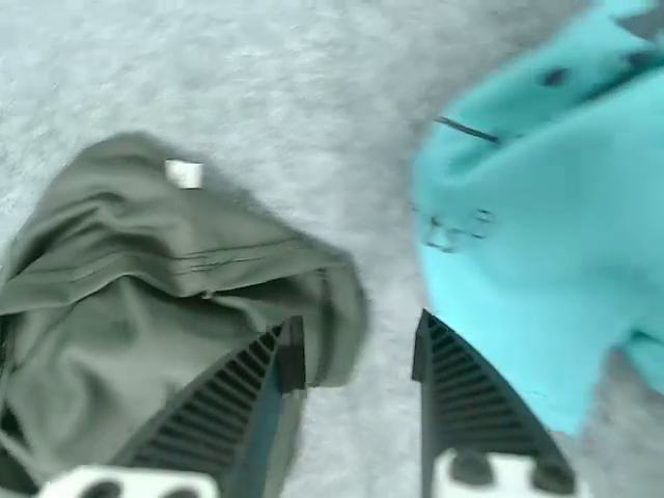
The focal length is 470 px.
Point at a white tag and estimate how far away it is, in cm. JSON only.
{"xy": [183, 173], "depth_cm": 23.1}
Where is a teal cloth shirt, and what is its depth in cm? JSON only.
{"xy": [537, 178], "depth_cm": 17.1}
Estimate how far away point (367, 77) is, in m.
0.220
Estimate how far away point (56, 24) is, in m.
0.251
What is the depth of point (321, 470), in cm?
23.0
